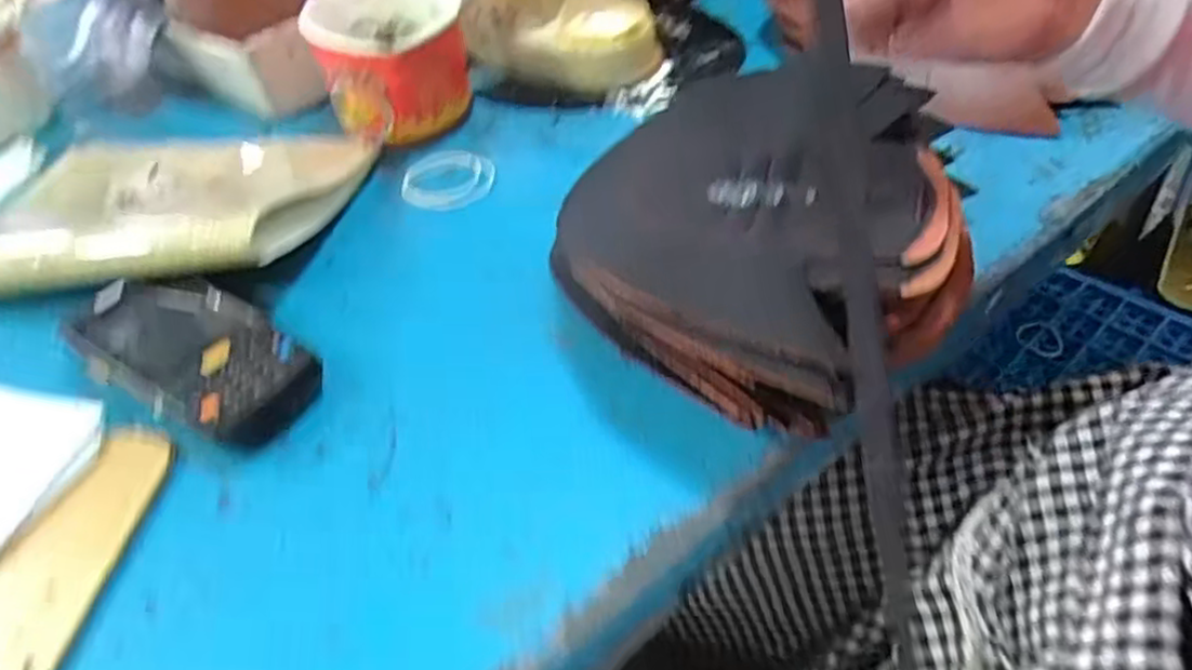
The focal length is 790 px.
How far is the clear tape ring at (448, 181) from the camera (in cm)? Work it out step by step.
Opposite edges: (402, 180), (494, 180)
Physical span ≈ 6.4 cm
Apparent span = 494 - 402 = 92 px
Distance from the camera = focal length × physical span / apparent span = 790 × 6.4 / 92 = 55.0 cm
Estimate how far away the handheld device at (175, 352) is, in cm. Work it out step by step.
Opposite edges: (95, 293), (298, 417)
Physical span ≈ 12.8 cm
Apparent span = √((298 - 95)² + (417 - 293)²) = 238 px
Distance from the camera = focal length × physical span / apparent span = 790 × 12.8 / 238 = 42.5 cm
